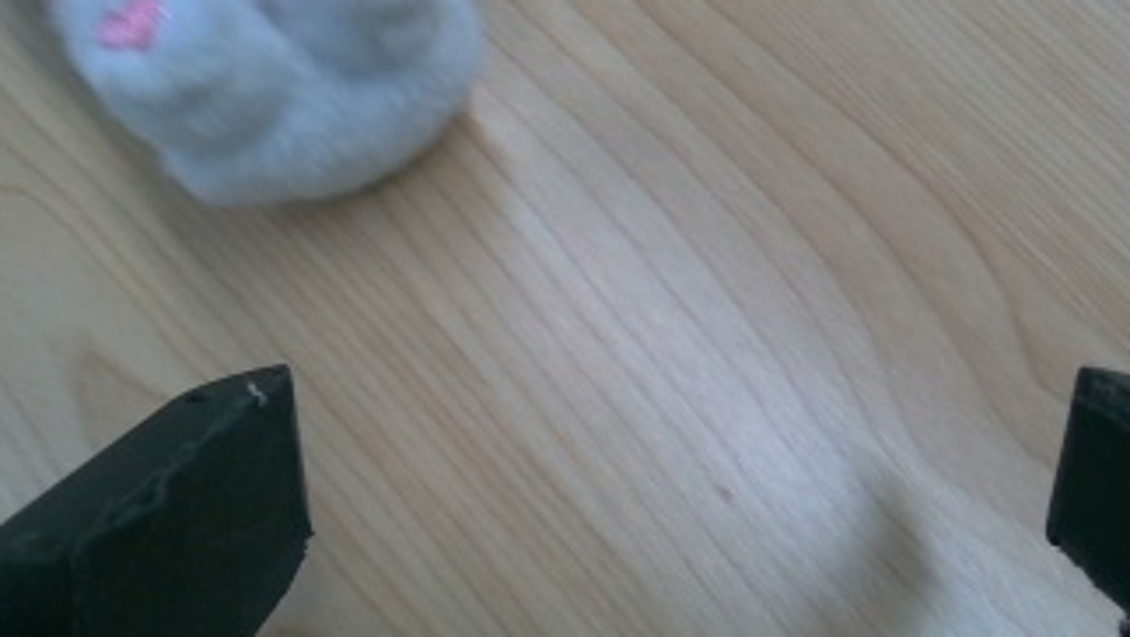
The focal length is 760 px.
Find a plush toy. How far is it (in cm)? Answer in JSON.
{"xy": [271, 43], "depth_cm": 9.9}
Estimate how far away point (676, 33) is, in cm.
15.1
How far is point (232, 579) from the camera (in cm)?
7.2
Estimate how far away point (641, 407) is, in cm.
12.6
